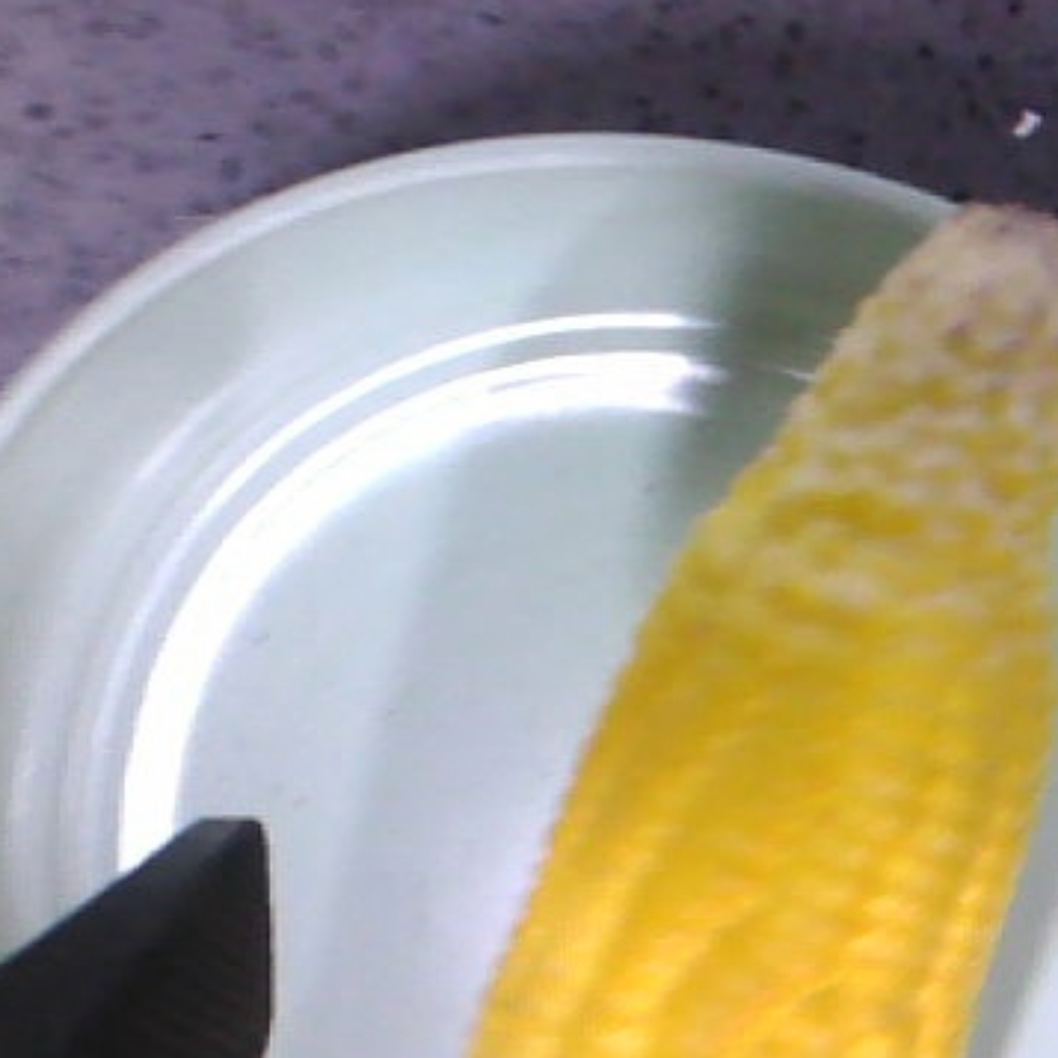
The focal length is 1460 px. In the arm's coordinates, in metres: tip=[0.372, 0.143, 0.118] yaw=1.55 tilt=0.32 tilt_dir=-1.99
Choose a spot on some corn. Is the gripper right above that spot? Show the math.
Corn: at (813, 819)
Going straight down, the gripper lands at: (704, 915)
Gap right in the image ≈ 0.008 m
Gap up in the image ≈ 0.009 m
Image right, in the arm's axes = (cos(yaw), sin(yaw)) = (cos(1.55), sin(1.55)) = (0.021, 1.000)
Image up, in the arm's axes = (-sin(yaw), cos(yaw)) = (-1.000, 0.021)
Move = gap right · image right + gap up · image up = 0.008 · (0.021, 1.000) + 0.009 · (-1.000, 0.021) = (-0.009, 0.008) m
Goal = tip + move = (0.372, 0.143) + (-0.009, 0.008) = (0.363, 0.151) m
Distance to move = √((-0.009)² + 0.008²) = 0.012 m
Lined up (within 0.02 m)? 0.012 < 0.02, so yes
